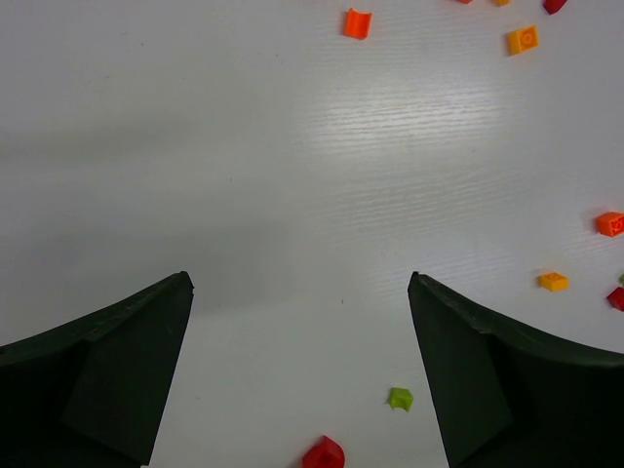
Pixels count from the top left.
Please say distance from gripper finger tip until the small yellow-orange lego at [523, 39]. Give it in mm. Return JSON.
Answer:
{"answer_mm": 265}
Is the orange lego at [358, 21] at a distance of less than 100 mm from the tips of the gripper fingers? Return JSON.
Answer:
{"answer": false}
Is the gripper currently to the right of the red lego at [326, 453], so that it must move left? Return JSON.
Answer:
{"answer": false}
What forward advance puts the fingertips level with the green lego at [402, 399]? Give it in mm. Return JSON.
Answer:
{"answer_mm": 24}
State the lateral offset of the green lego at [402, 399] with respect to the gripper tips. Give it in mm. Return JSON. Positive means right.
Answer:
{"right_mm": 85}
